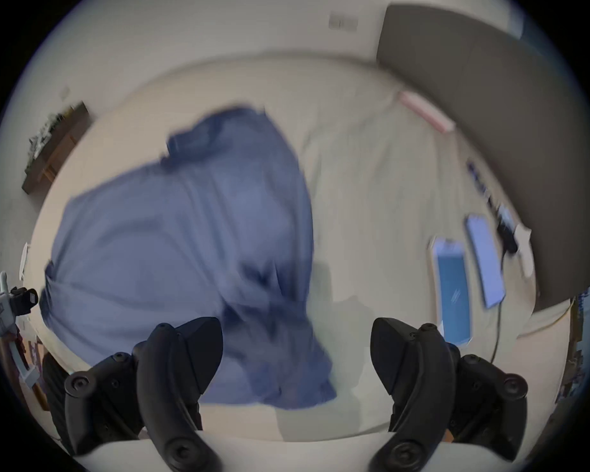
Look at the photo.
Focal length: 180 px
lens-to-point at (420, 101) distance	449 mm
additional distance the point at (362, 122) beyond the point at (339, 394)	177 mm
the point at (415, 316) compared to the point at (373, 205), nearer	the point at (415, 316)
distance to the point at (426, 203) minus distance to the point at (343, 331)	67 mm
true distance the point at (339, 394) to the point at (343, 331)	76 mm
Euclidean the point at (426, 203)–the point at (373, 205)	101 mm
